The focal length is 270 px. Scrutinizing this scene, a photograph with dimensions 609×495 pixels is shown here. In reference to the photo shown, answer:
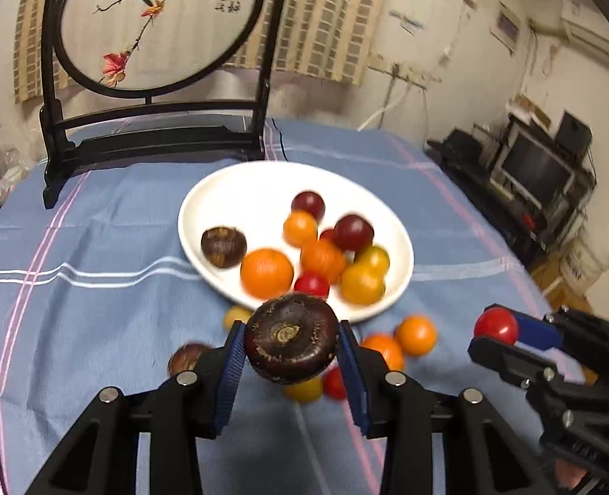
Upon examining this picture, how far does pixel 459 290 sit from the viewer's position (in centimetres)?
30.3

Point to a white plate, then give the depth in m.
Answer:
(251, 194), 0.333 m

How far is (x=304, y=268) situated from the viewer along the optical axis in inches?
9.48

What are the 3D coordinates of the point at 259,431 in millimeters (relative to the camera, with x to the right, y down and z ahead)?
(-30, 127, 151)

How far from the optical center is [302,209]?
0.30 metres

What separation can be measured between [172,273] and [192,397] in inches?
7.01

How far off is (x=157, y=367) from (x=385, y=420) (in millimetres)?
172

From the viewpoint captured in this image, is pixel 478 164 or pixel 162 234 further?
pixel 478 164

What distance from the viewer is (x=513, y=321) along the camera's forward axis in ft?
0.35

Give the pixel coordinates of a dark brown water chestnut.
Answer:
[292,337]

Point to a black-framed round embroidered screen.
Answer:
(155, 33)

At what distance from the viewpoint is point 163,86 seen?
287mm

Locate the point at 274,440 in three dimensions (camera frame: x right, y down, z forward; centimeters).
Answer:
(-1.9, 13.2, 14.8)

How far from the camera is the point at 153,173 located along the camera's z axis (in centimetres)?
34.5

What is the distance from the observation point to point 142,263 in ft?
0.76

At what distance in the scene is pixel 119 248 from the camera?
0.24 metres

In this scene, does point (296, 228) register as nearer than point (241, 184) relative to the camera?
Yes

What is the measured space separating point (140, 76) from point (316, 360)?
1.311ft

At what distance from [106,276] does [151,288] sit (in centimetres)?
5.8

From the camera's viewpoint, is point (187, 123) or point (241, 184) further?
point (187, 123)
